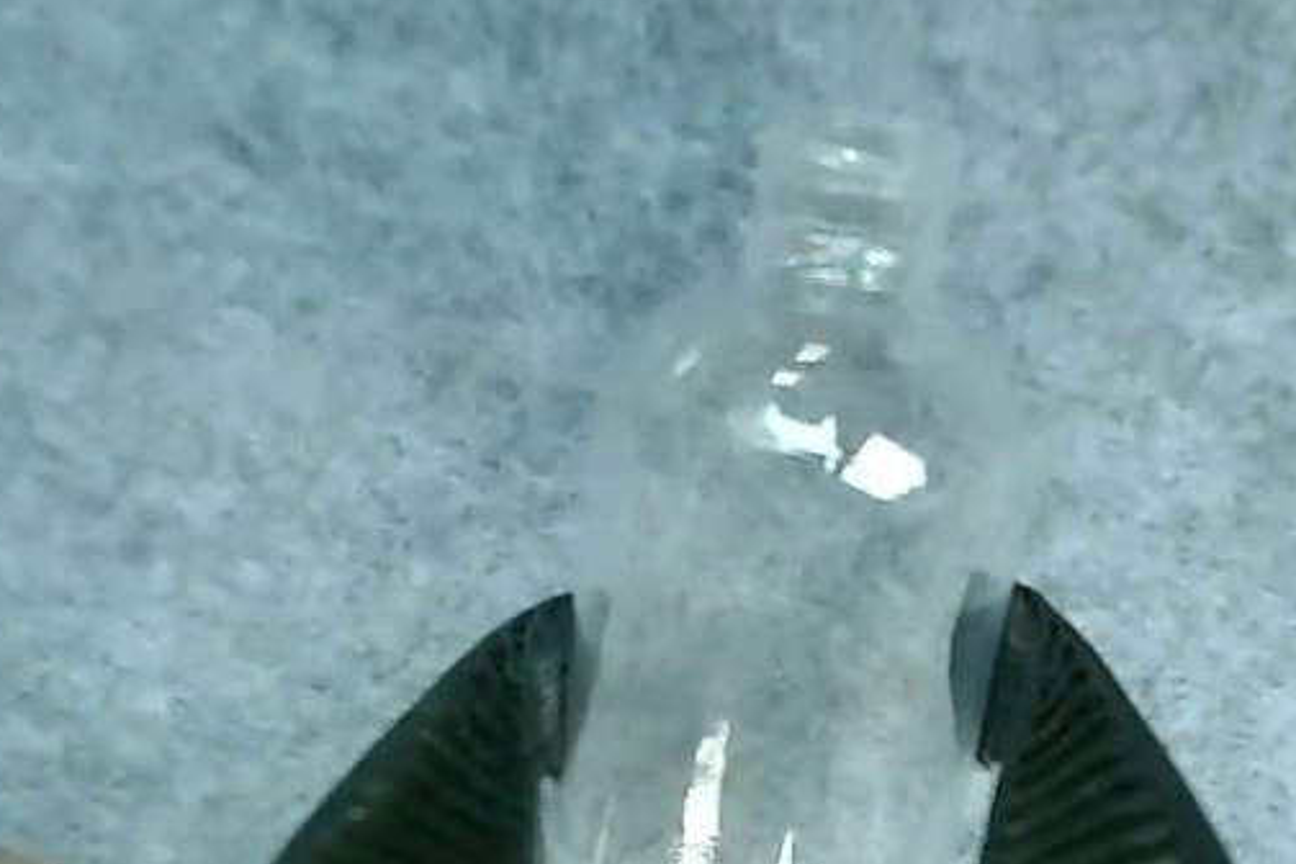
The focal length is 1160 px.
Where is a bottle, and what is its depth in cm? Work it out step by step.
Pixel: (759, 829)
Edges: (600, 558), (962, 603)
Apparent size = sqrt((962 - 600)^2 + (603 - 558)^2) = 365 px
Actual size: about 4.1 cm
Depth = focal length * actual size / apparent size = 1160 * 4.1 / 365 = 13.0 cm
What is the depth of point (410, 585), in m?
0.14
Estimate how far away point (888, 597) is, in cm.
12.7
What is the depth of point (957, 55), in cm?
11.0
